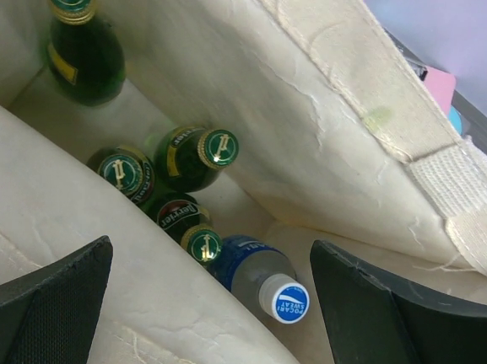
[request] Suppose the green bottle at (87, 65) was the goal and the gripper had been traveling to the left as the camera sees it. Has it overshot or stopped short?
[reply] Stopped short.
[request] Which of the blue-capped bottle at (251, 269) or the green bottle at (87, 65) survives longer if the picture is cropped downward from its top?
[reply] The blue-capped bottle.
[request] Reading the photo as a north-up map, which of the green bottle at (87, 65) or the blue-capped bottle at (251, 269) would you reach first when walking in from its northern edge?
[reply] The green bottle.
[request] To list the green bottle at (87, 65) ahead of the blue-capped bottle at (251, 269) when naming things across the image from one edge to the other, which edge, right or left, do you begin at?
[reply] Left.
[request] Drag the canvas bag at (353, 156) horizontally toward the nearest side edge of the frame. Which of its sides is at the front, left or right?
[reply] Right.
